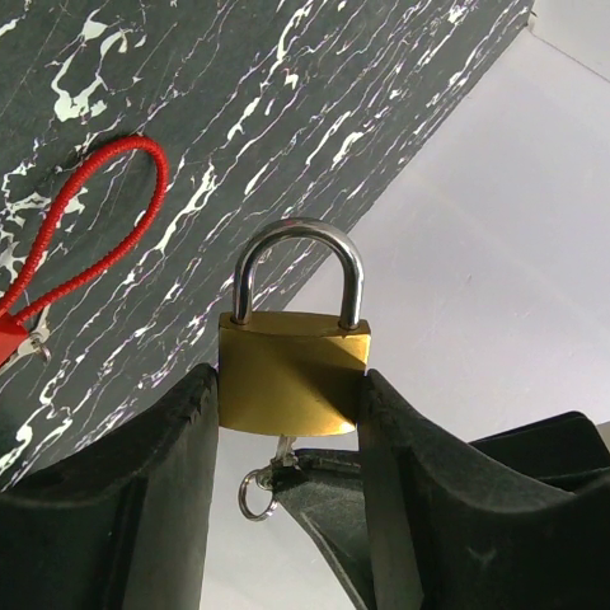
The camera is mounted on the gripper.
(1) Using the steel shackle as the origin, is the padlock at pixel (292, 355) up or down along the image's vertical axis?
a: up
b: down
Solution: b: down
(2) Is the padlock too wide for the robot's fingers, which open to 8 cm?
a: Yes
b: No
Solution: b: No
